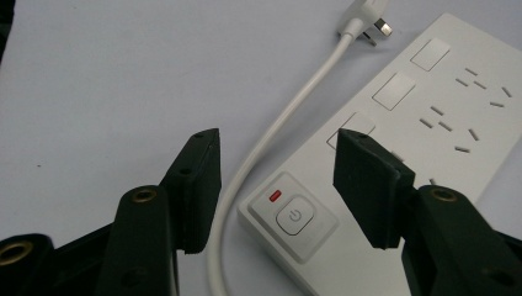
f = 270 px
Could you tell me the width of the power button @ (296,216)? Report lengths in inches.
I'd estimate 0.5 in.
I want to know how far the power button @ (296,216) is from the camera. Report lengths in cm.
The camera is 12.9 cm from the power button @ (296,216).
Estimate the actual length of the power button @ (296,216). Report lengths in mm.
Best guess, 19 mm.
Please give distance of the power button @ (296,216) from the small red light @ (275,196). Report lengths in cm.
It comes to 1.4 cm.
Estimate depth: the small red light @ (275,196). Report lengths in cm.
The small red light @ (275,196) sits about 13.4 cm away.
